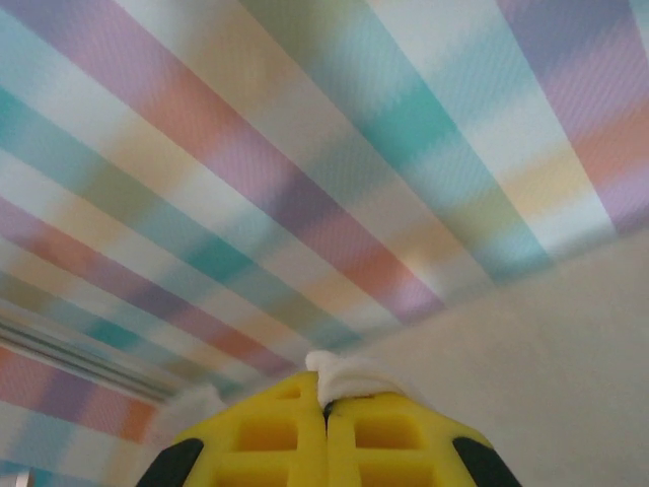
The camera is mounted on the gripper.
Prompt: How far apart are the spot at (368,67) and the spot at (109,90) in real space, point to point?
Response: 281 millimeters

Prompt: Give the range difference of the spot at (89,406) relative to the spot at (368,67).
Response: 429 millimeters

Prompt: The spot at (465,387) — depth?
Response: 549 millimeters

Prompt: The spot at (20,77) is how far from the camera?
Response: 424 millimeters

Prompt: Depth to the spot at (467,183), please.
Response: 497 millimeters

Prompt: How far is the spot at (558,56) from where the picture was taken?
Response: 388 millimeters

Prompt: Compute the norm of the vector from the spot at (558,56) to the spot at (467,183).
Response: 162 millimeters

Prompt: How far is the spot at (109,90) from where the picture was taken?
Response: 430 millimeters

